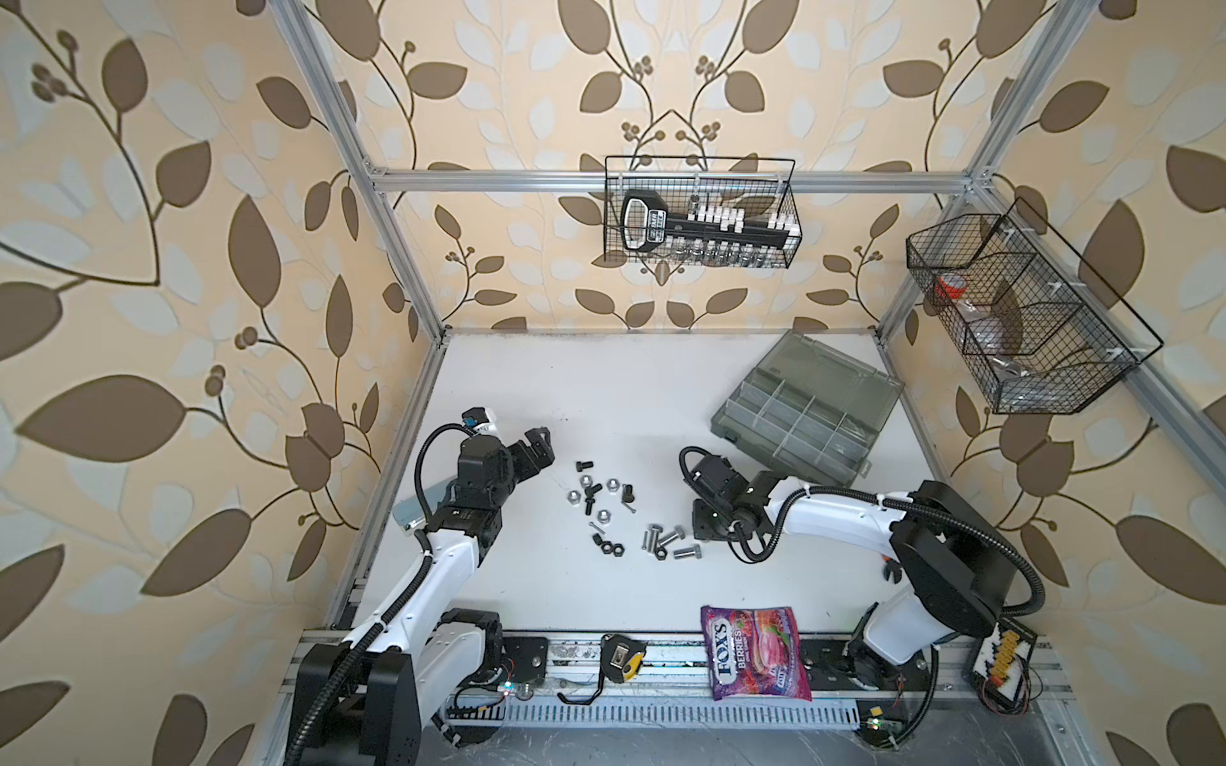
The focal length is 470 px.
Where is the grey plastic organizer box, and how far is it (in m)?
(810, 409), 1.059 m
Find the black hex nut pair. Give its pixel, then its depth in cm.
(607, 548), 87.9 cm
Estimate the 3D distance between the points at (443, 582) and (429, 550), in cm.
5.3
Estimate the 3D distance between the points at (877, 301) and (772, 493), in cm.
78.1
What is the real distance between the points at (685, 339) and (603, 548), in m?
0.574
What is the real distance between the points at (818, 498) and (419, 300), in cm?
102.2
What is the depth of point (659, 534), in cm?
88.4
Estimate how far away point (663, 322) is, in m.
1.250
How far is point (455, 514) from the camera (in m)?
0.630
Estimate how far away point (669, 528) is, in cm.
89.2
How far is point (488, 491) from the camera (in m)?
0.649
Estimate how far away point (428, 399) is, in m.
1.110
